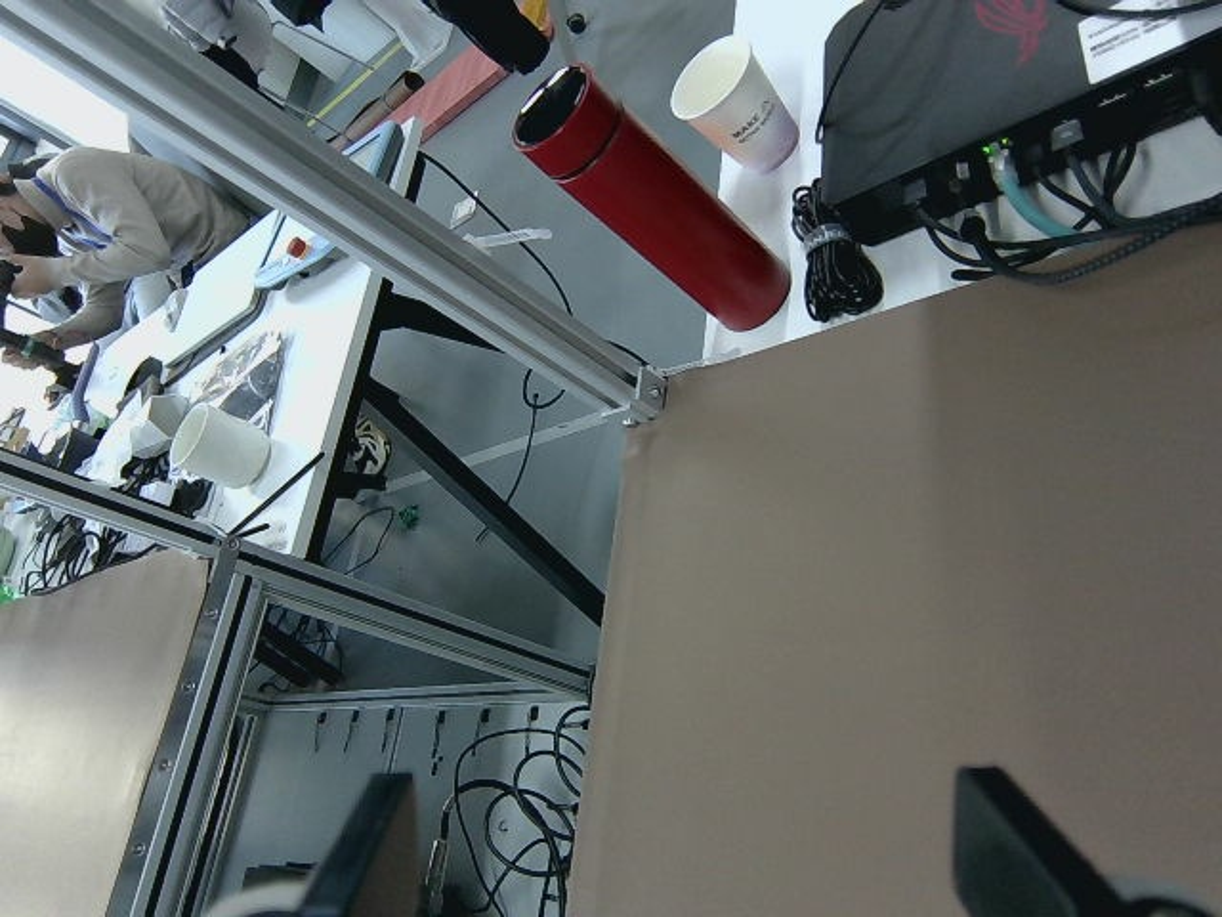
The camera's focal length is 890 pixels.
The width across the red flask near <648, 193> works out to 2.5in.
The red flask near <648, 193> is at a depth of 22.7in.
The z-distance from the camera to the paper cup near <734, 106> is 26.3in.
